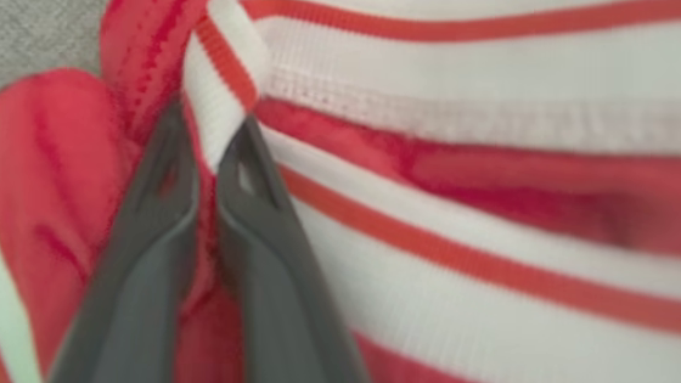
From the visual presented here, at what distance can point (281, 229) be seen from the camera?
80 millimetres

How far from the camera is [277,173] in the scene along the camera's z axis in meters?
0.09

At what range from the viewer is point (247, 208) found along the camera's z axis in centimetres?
8.2

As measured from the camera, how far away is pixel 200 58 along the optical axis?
90mm

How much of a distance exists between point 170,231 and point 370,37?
0.153ft

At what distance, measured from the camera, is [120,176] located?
89 millimetres

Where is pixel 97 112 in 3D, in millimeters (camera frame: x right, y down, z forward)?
(-38, -12, 90)

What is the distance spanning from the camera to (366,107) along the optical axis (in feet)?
0.32

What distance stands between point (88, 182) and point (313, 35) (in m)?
0.04

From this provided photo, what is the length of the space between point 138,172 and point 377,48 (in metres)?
0.04

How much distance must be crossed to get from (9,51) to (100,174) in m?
0.03

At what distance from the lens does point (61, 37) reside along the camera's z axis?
0.300ft

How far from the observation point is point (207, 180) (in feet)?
0.29

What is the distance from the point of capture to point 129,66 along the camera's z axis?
91mm

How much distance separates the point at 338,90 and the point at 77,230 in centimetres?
4.7

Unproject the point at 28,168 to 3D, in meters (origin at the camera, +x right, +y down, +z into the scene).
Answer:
(-0.048, -0.003, 0.086)

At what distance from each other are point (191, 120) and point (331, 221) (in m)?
0.03

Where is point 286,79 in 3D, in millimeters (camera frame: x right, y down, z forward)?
(-8, -18, 97)
